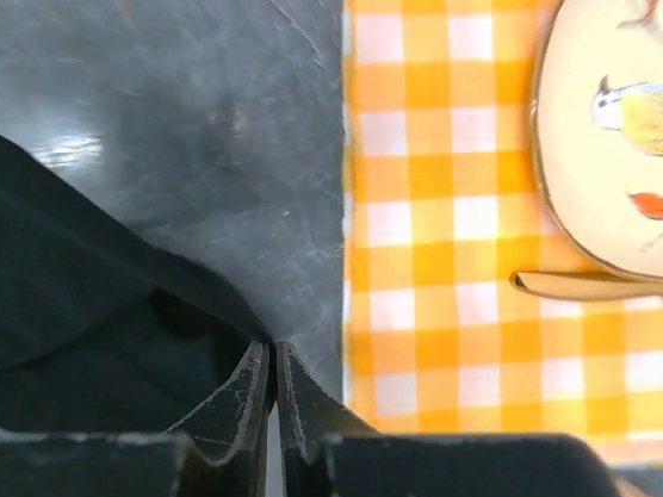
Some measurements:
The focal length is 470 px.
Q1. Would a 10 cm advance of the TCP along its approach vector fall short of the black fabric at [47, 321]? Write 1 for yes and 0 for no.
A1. 0

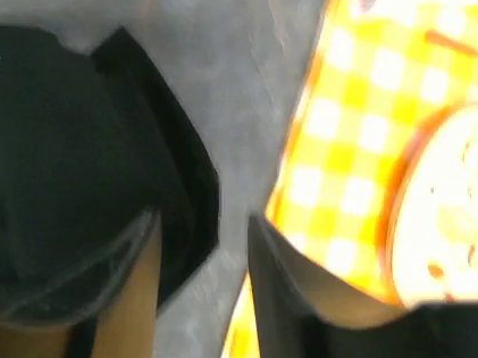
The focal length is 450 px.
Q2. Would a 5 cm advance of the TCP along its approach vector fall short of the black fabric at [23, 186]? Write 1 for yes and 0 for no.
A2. 1

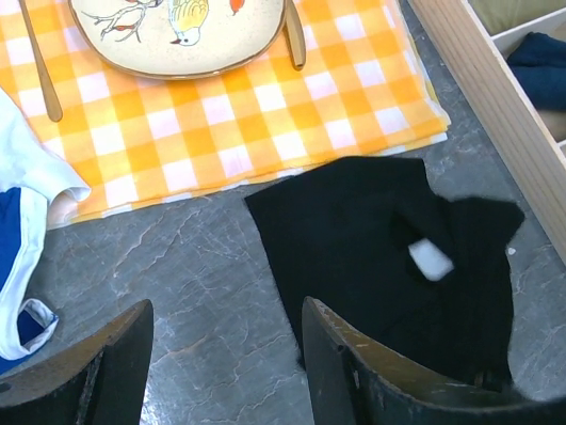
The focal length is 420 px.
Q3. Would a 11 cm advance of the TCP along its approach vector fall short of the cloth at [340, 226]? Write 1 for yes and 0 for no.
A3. 1

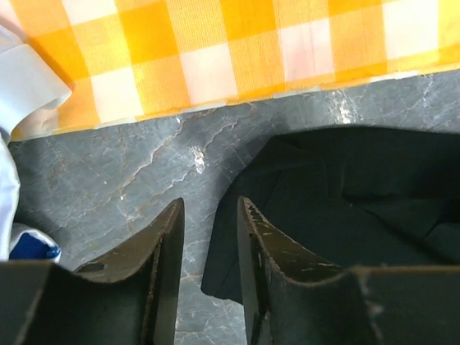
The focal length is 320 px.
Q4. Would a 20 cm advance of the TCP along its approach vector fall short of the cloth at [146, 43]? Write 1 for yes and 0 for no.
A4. 0

